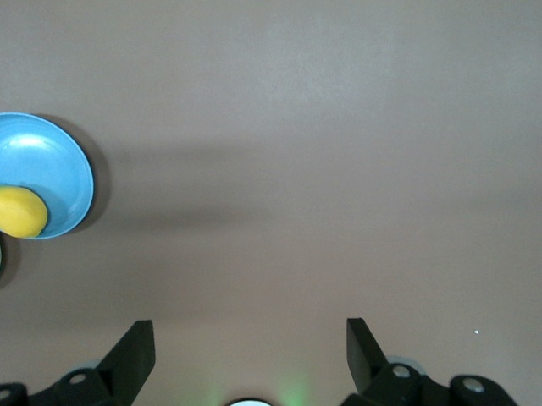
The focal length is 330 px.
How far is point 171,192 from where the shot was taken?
54.1 centimetres

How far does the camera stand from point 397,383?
0.322 feet

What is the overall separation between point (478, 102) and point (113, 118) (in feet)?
1.915

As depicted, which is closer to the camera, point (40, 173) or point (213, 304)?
point (40, 173)

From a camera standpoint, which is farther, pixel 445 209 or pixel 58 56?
pixel 445 209

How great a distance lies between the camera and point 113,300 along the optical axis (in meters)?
0.586

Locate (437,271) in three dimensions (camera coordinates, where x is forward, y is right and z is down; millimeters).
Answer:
(610, 308, 127)

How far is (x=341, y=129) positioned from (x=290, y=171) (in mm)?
106

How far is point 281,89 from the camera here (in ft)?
1.667

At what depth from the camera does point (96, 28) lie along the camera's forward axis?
0.470 m

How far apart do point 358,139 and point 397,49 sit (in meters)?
0.148

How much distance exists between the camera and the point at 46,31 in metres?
0.468

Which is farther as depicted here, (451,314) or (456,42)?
(451,314)

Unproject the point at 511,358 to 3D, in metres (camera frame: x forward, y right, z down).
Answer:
(0.674, 0.493, 0.320)

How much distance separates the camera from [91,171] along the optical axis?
1.699ft

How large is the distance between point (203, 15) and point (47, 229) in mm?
415

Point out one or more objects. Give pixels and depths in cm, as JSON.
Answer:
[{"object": "blue plate", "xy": [47, 161], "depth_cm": 50.8}, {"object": "lemon", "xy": [19, 211], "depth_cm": 47.4}]

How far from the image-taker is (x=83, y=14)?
465 millimetres
